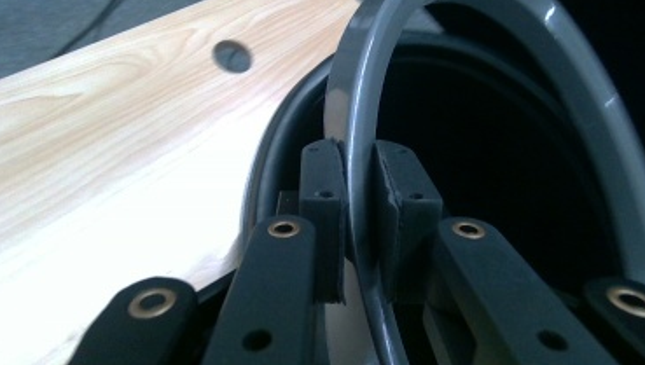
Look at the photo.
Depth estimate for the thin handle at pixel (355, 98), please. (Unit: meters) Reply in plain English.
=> I'd say 0.107 metres.
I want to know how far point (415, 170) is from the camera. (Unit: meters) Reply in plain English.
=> The camera is 0.091 metres from point (415, 170).
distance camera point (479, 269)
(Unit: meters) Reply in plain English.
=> Approximately 0.064 metres.
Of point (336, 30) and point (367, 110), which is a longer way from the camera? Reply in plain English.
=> It's point (336, 30).
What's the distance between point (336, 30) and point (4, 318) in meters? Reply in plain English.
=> ~0.507 metres
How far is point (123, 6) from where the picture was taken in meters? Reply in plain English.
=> Looks like 1.134 metres.
